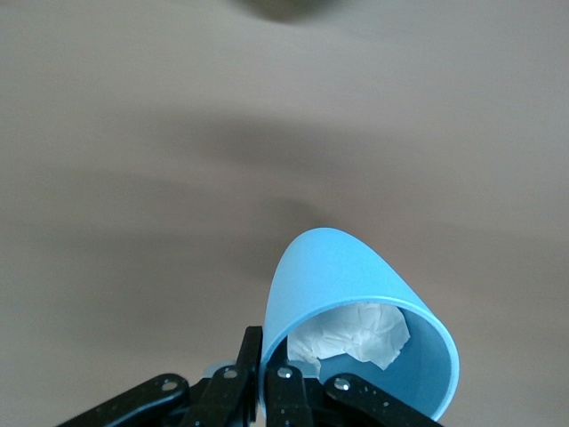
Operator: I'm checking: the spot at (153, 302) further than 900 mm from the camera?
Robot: No.
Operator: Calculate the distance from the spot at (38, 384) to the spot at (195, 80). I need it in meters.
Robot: About 0.380 m.
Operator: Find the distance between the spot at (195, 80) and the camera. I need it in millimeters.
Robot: About 269 mm.
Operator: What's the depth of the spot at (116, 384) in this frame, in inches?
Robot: About 15.2 in.
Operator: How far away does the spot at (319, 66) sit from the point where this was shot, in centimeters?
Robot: About 26.7 cm.
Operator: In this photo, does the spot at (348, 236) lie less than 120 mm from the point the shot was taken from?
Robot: No.
